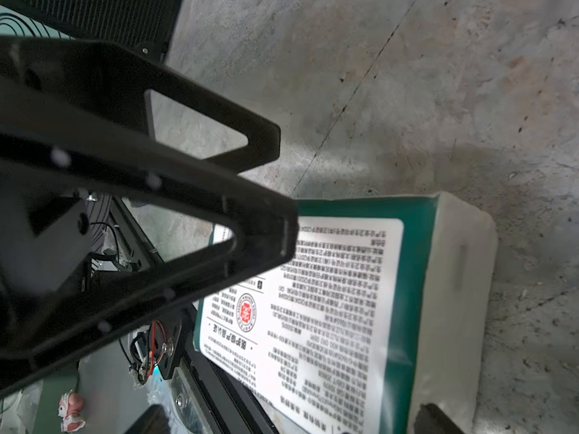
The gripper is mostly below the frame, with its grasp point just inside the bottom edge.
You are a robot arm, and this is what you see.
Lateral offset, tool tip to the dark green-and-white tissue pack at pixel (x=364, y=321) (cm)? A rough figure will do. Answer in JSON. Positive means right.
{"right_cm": 3}

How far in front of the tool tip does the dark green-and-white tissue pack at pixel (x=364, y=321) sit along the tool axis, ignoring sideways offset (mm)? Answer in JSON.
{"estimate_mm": 29}

